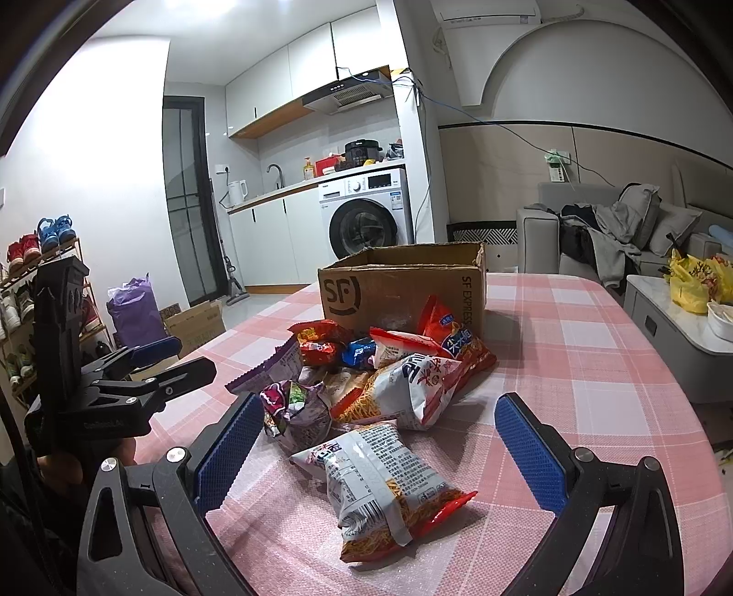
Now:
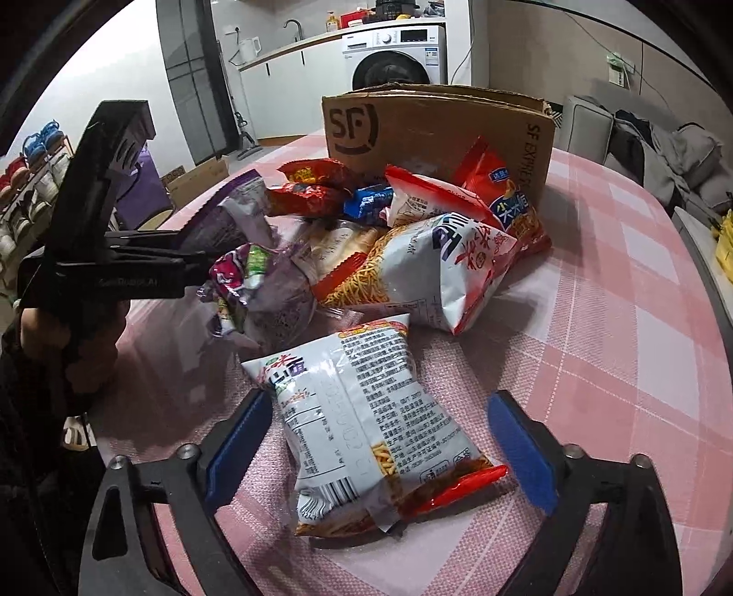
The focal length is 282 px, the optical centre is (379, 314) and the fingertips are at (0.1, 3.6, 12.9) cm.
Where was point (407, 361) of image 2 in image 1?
[398, 438]
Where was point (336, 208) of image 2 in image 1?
[337, 358]
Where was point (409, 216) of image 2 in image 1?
[387, 360]
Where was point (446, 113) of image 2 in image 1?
[407, 280]
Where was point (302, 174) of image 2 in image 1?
[308, 333]
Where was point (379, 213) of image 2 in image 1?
[367, 360]
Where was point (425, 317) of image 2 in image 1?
[406, 422]
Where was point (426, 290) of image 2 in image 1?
[404, 404]
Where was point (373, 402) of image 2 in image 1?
[382, 459]
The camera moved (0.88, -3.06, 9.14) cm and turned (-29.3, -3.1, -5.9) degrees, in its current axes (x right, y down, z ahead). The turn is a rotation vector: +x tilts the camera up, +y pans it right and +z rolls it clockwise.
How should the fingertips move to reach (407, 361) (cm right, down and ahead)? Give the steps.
Same point in image 1: (398, 438)
Lens distortion: too large to triangulate
Estimated depth ≈ 11.0 cm
Right of the camera = (x - centre x) · depth / focal length = (407 - 379) · 11.0 / 282 = 1.1 cm
Down from the camera = (y - centre y) · depth / focal length = (361 - 314) · 11.0 / 282 = 1.8 cm
Offset = (right, down, depth) - fingertips = (1.1, 1.8, 11.0) - (0.1, 3.6, 12.9) = (1.0, -1.8, -1.9) cm
Between the fingers? no
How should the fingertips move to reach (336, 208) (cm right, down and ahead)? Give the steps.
Same point in image 1: (337, 358)
Lens distortion: too large to triangulate
Estimated depth ≈ 22.1 cm
Right of the camera ≈ -3.6 cm
Down from the camera ≈ -8.8 cm
Offset = (right, down, depth) - fingertips = (-3.6, -8.8, 22.1) - (0.1, 3.6, 12.9) = (-3.7, -12.4, 9.2) cm
Between the fingers? no
